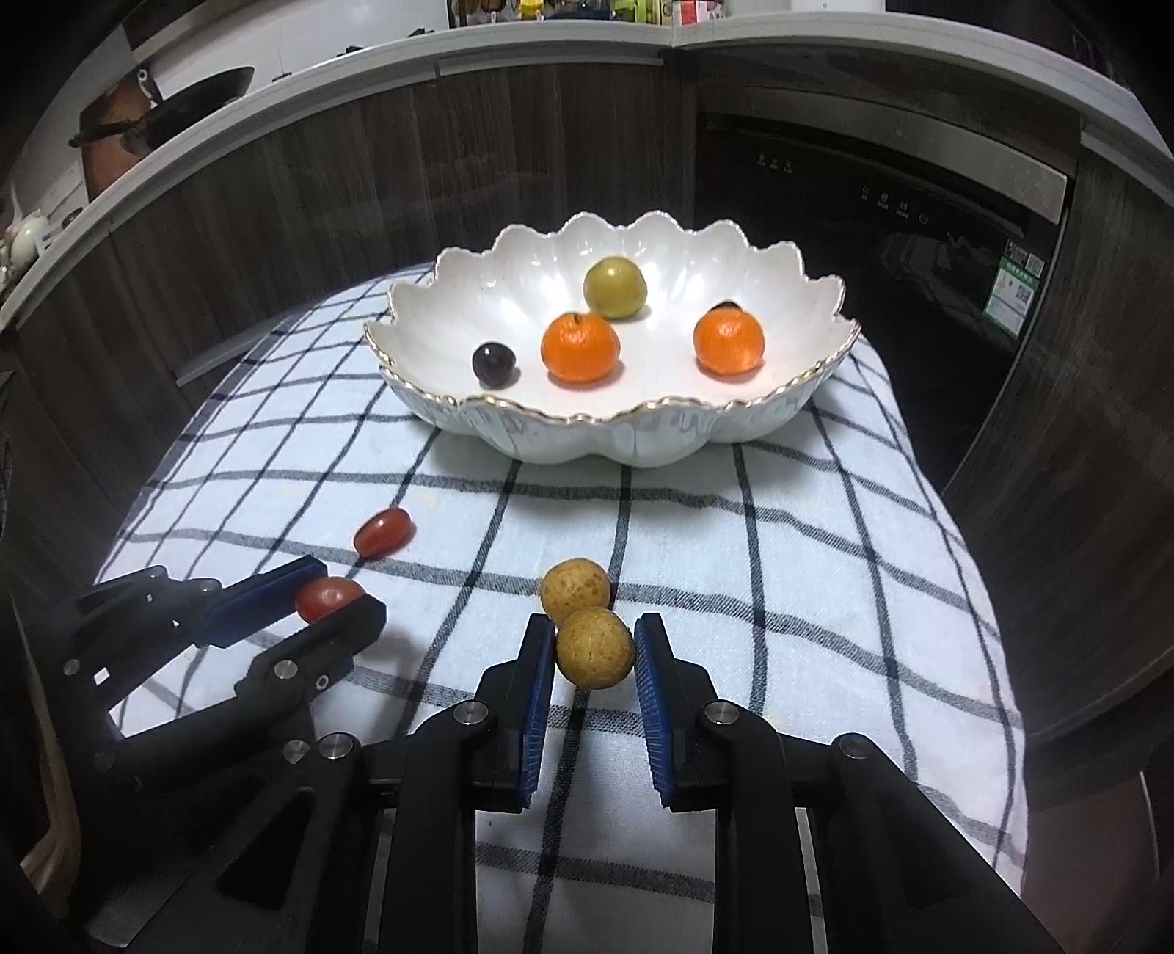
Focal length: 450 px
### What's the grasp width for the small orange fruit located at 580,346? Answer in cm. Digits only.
4.6

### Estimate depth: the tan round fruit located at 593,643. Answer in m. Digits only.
0.117

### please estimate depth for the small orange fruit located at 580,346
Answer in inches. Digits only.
9.8

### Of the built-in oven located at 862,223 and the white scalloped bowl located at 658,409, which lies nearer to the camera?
white scalloped bowl

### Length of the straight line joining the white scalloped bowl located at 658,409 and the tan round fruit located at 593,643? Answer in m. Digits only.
0.080

